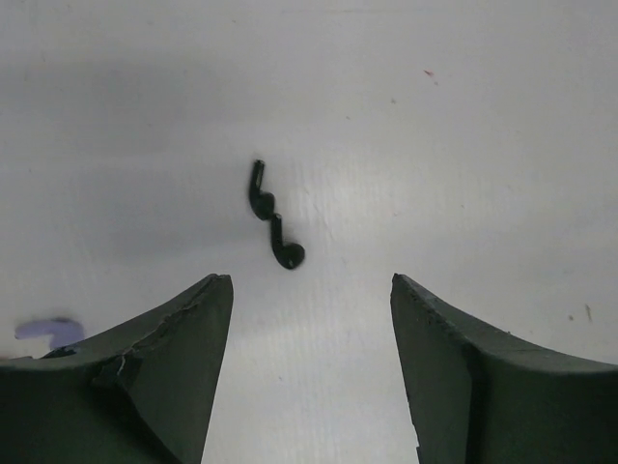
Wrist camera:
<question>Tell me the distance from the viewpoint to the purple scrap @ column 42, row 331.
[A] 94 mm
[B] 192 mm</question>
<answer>B</answer>
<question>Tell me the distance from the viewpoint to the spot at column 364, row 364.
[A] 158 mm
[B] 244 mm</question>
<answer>B</answer>
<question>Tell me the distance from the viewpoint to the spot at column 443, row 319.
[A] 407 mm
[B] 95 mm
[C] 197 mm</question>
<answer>B</answer>
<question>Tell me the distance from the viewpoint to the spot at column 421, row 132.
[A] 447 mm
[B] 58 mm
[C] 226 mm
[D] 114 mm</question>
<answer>C</answer>
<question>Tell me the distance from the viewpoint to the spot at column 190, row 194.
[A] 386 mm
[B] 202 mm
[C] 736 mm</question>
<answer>B</answer>
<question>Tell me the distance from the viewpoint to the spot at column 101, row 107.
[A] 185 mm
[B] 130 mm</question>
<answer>A</answer>
